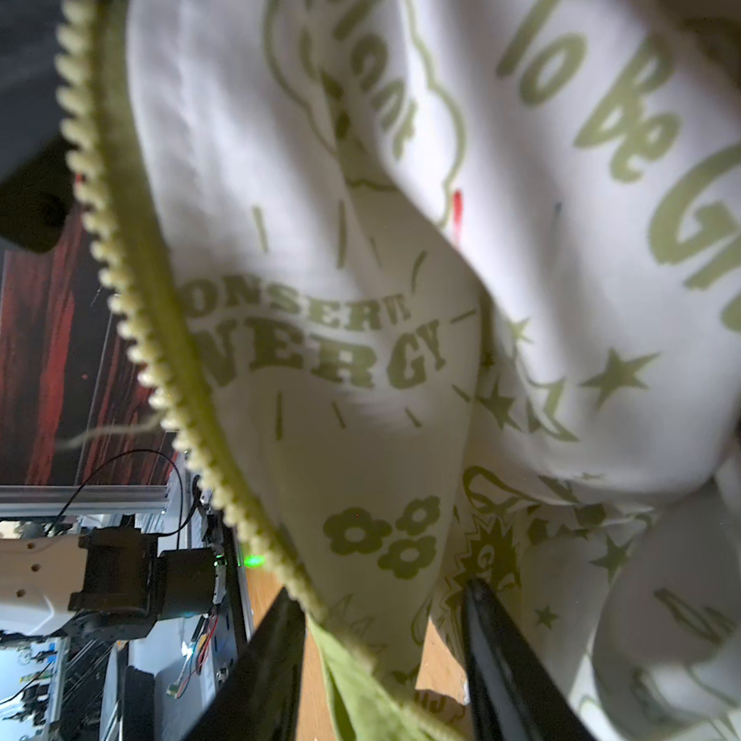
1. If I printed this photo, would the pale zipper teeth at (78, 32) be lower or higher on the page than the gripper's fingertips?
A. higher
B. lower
A
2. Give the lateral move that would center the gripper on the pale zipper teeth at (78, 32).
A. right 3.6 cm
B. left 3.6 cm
B
